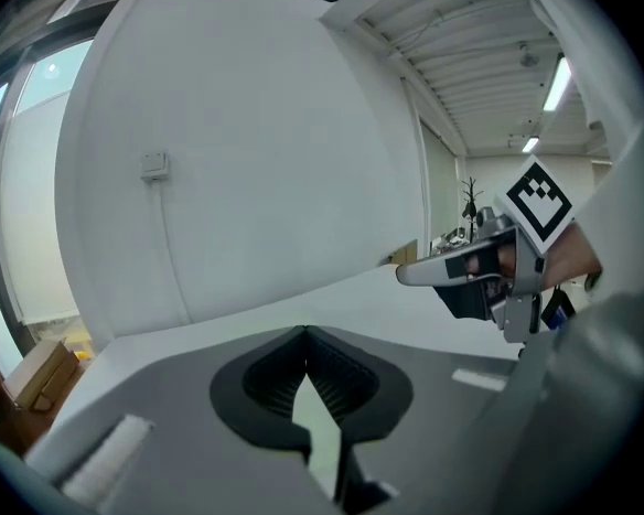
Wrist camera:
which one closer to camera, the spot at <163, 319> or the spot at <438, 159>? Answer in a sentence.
Pretty sure it's the spot at <163, 319>.

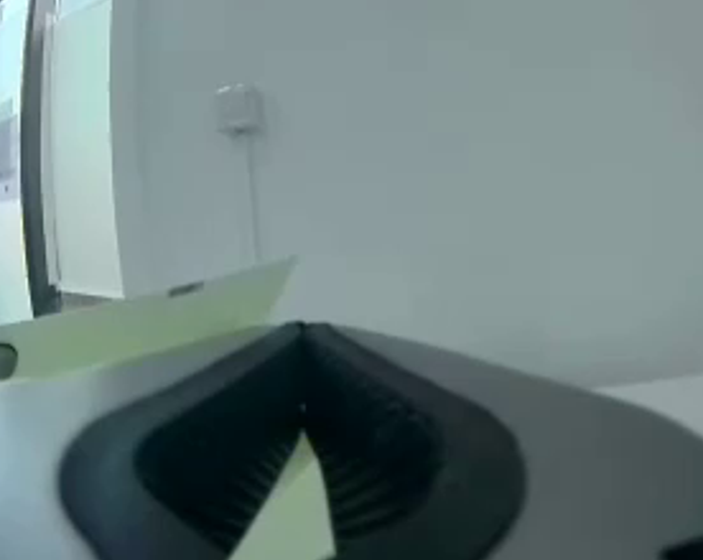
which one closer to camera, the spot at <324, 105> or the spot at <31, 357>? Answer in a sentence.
Pretty sure it's the spot at <31, 357>.

